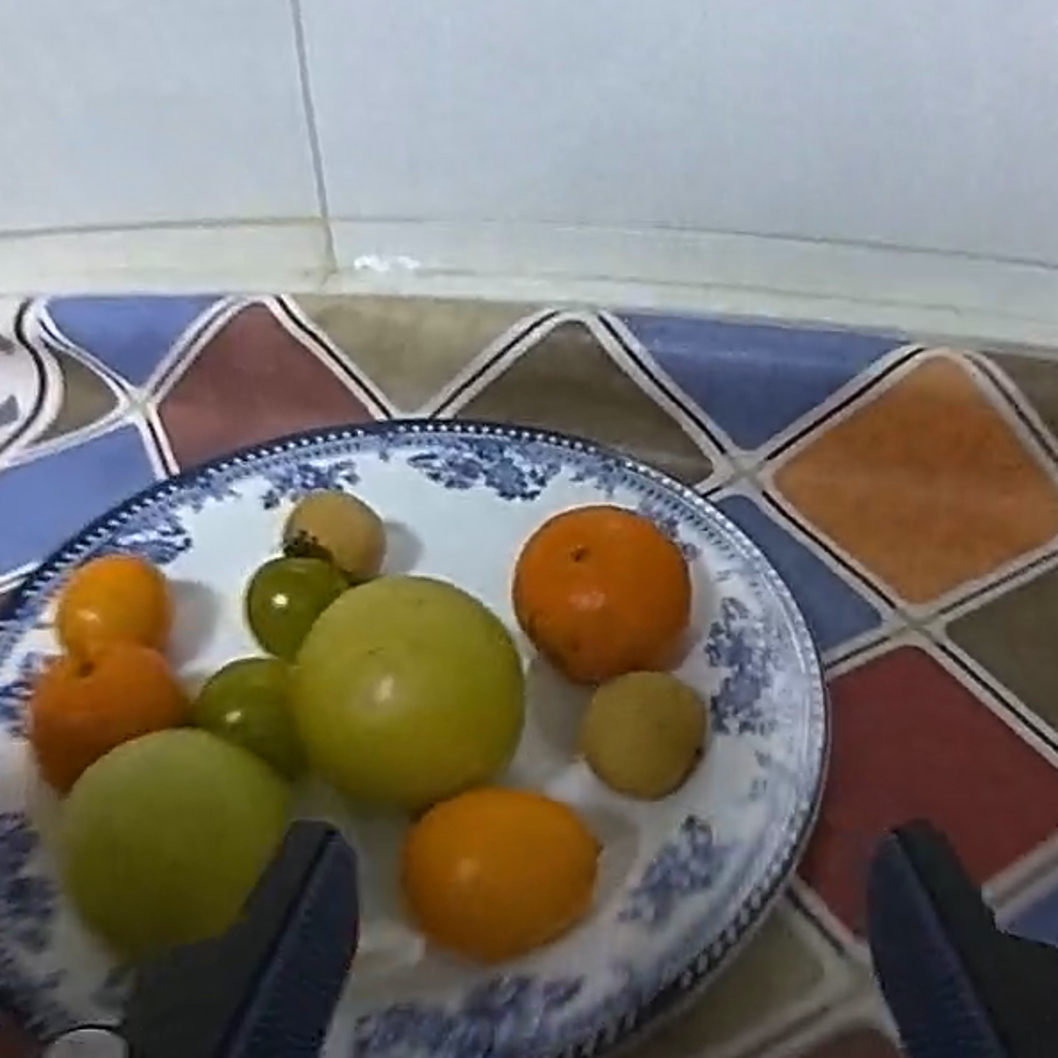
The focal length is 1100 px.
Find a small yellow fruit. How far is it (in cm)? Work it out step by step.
Location: (642, 738)
Edge pixels: (623, 793), (664, 672)
Size in pixels = √((664 − 623)² + (793 − 672)²) = 128 px
Real size ≈ 2.7 cm
Distance = focal length × real size / size in pixels = 1100 × 2.7 / 128 = 23.2 cm
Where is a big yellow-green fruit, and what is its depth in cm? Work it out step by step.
Location: (403, 683)
Edge pixels: (299, 725), (519, 657)
Size in pixels = √((519 − 299)² + (725 − 657)²) = 230 px
Real size ≈ 4.8 cm
Distance = focal length × real size / size in pixels = 1100 × 4.8 / 230 = 23.0 cm
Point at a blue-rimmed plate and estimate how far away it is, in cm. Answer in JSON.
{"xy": [433, 1035], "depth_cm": 18.4}
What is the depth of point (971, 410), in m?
0.304
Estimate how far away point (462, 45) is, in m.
0.307
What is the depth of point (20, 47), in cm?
32.9
